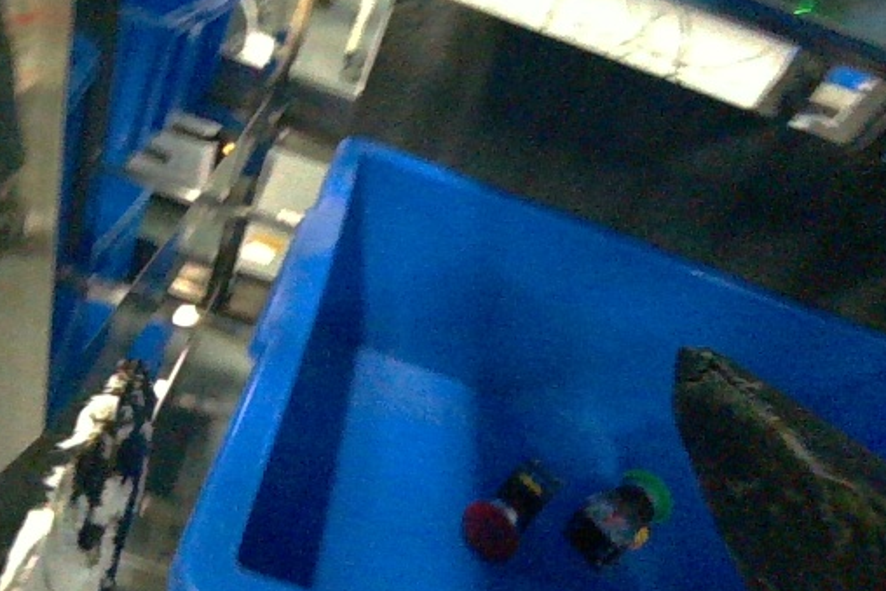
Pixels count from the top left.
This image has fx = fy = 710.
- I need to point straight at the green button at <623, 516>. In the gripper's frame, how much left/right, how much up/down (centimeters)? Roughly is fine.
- 17 centimeters to the right / 34 centimeters down.
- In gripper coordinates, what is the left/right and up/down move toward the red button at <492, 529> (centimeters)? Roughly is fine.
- 8 centimeters to the right / 32 centimeters down.
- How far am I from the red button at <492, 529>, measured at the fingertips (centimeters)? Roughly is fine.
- About 39 centimeters.
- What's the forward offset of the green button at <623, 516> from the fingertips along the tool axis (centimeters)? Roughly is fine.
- About 23 centimeters.
